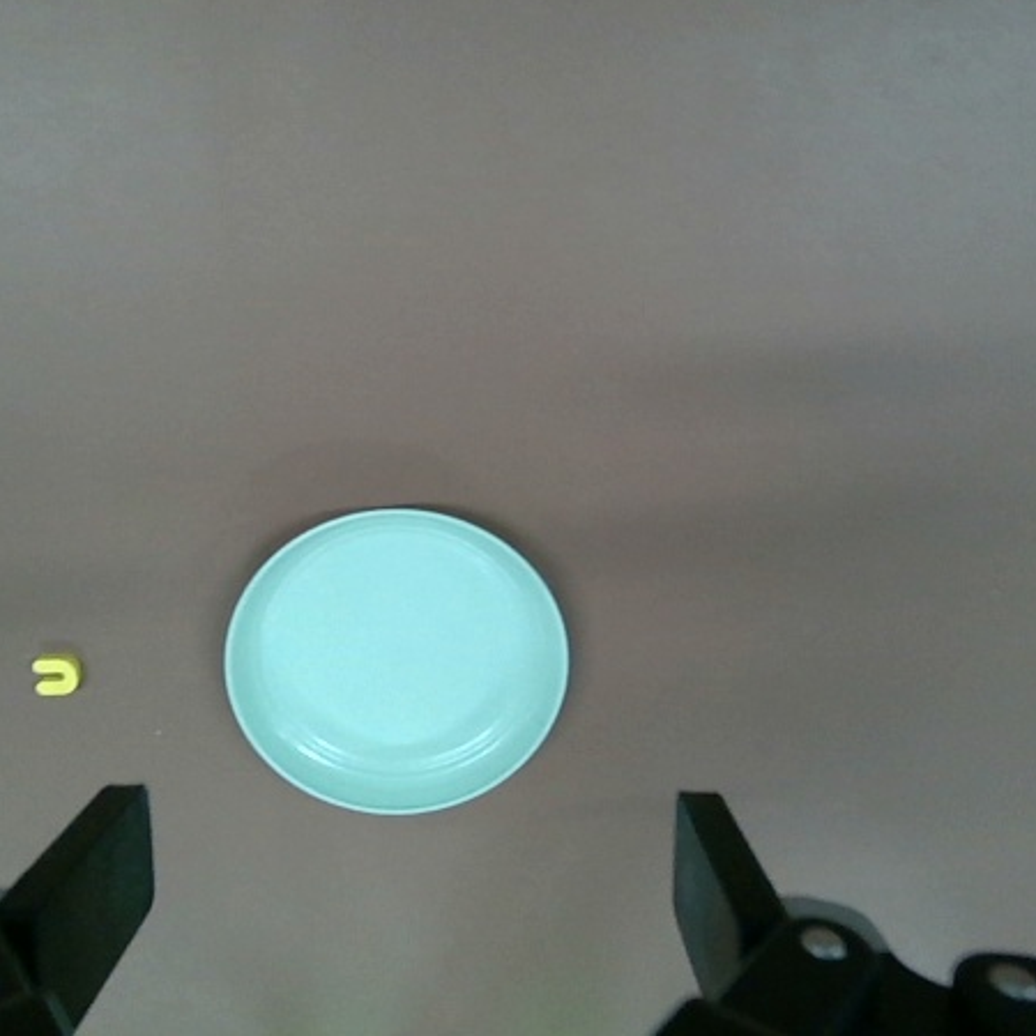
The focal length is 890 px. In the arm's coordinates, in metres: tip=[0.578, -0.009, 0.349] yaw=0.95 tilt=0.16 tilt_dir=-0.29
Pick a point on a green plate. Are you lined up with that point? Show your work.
Green plate: pixel (399, 657)
Spot straight below the gripper: (420, 428)
Error right in the picture ~ -0.018 m
Error up in the picture ~ -0.140 m
Picture right, in the arm's axes = (cos(yaw), sin(yaw)) = (cos(0.95), sin(0.95)) = (0.582, 0.813)
Picture up, in the arm's axes = (-sin(yaw), cos(yaw)) = (-0.813, 0.582)
Move = error right * picture right + error up * picture up = -0.018 * (0.582, 0.813) + (-0.140) * (-0.813, 0.582) = (0.103, -0.096) m
New position = tip + move = (0.578, -0.009) + (0.103, -0.096) = (0.681, -0.105) m
Distance to move = sqrt(0.103**2 + (-0.096)**2) = 0.141 m
Lined up (within 0.02 m)? 0.141 >= 0.02, so no
